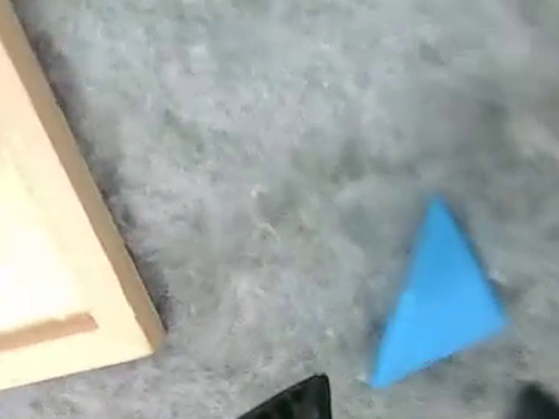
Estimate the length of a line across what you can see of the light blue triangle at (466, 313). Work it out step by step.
Real span ≈ 2.6 cm
Edges: (401, 290), (502, 326)
Span in pixels = √((502 - 401)² + (326 - 290)²) = 107 px
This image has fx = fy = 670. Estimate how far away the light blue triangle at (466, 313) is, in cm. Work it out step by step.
Depth = focal length × real span / span in pixels = 670 × 2.6 / 107 = 16.3 cm
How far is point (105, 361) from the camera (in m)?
0.167
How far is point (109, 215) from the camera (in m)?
0.157
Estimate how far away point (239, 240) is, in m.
0.158
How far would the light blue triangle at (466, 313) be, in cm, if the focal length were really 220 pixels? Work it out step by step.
Depth = focal length × real span / span in pixels = 220 × 2.6 / 107 = 5.3 cm
